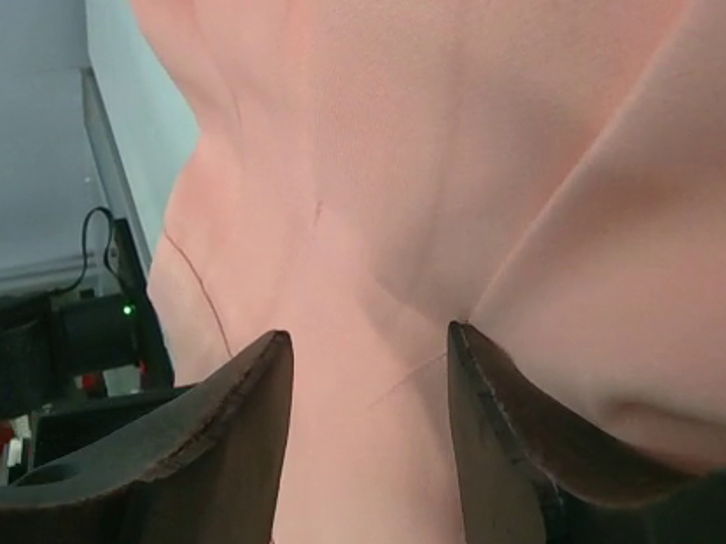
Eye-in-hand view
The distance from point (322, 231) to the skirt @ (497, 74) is 0.090 metres.
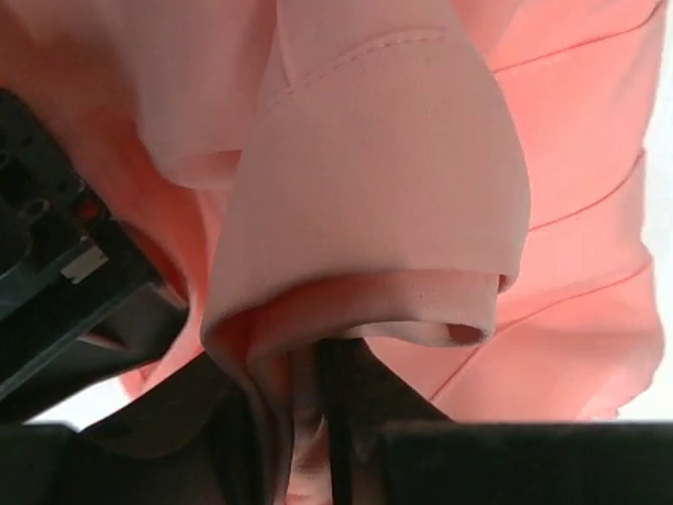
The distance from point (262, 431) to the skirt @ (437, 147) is 0.060 metres.
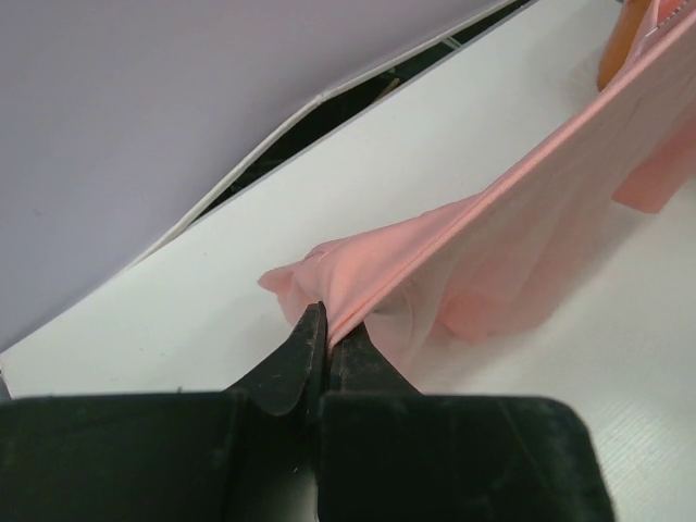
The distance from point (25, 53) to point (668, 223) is 0.743 metres.
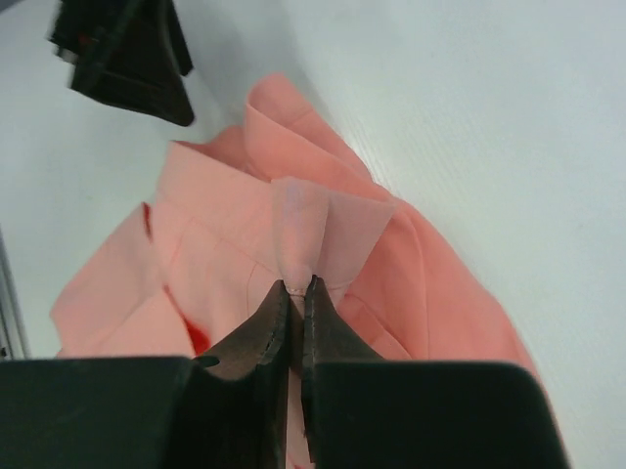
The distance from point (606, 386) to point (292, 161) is 0.273 metres.
